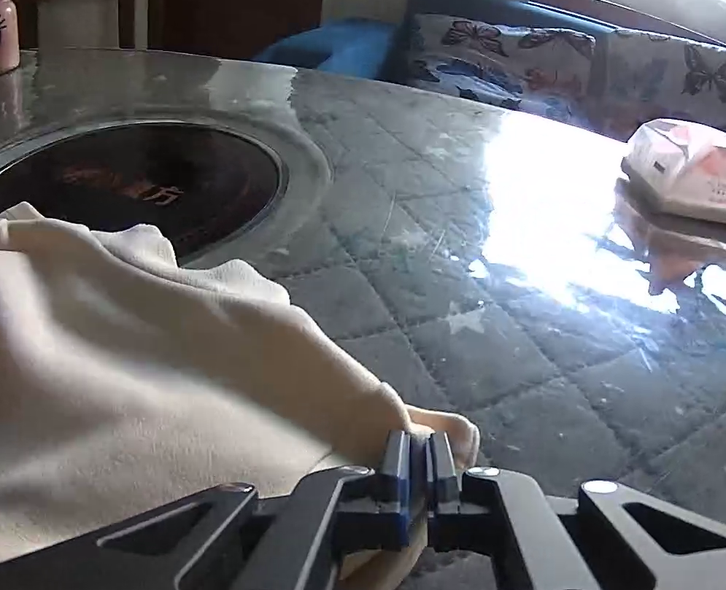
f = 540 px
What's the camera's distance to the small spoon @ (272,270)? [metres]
I don't see any small spoon in this image.
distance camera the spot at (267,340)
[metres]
The camera is 0.170 m from the spot at (267,340).
